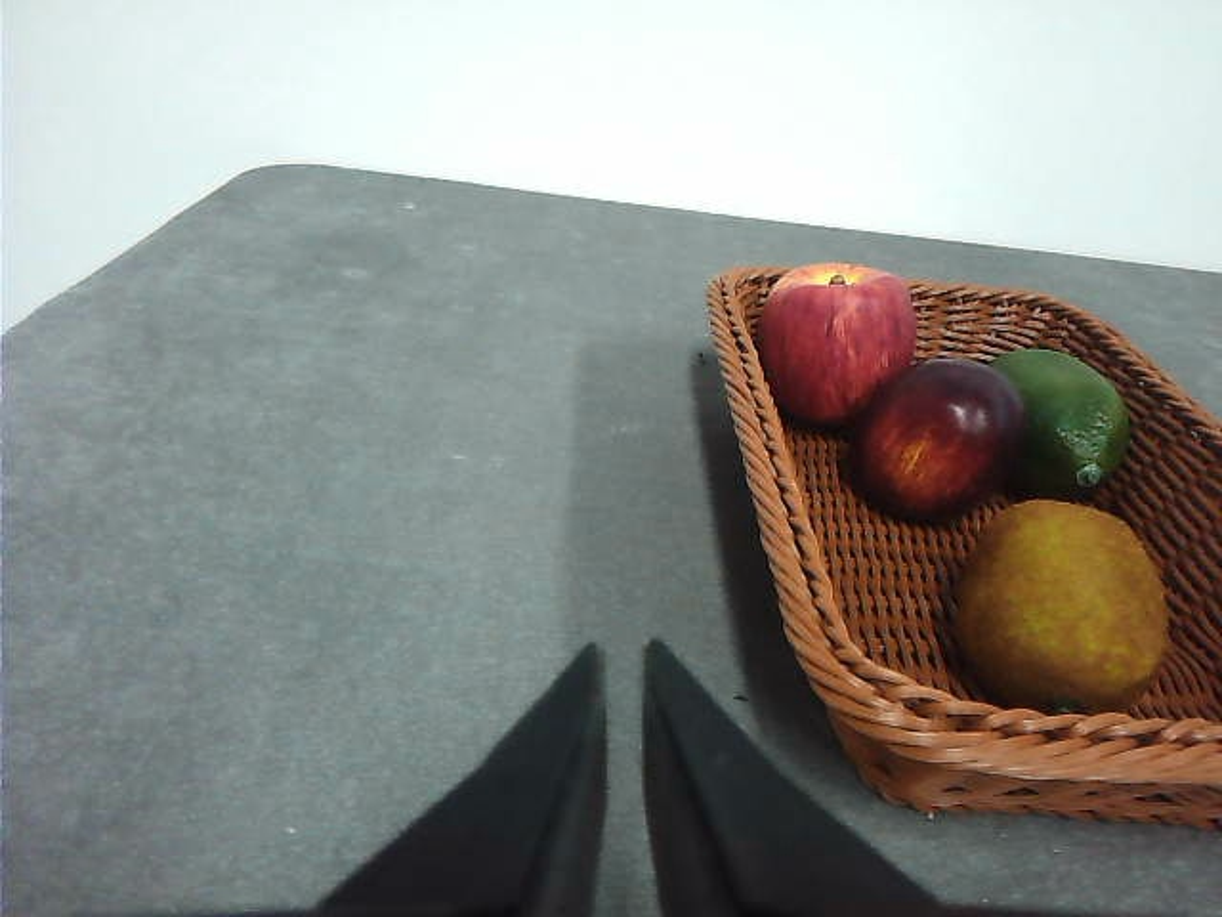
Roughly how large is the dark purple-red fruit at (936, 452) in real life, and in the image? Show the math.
Physical size ≈ 6.1 cm
Opposite edges: (936, 360), (936, 518)
Size in pixels = 518 − 360 = 158 px
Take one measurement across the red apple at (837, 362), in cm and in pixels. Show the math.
Physical size ≈ 6.9 cm
Opposite edges: (837, 264), (837, 421)
Size in pixels = 421 − 264 = 157 px
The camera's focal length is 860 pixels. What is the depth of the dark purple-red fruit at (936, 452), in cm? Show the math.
Depth = focal length × physical size / size in pixels = 860 × 6.1 / 158 = 33.2 cm
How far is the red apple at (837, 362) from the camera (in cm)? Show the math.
Depth = focal length × physical size / size in pixels = 860 × 6.9 / 157 = 37.8 cm
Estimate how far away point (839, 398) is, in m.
0.373
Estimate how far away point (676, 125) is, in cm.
66.5
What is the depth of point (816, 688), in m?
0.207
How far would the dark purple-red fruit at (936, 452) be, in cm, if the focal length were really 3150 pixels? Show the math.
Depth = focal length × physical size / size in pixels = 3150 × 6.1 / 158 = 121.6 cm
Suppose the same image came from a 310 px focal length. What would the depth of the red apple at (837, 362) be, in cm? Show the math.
Depth = focal length × physical size / size in pixels = 310 × 6.9 / 157 = 13.6 cm
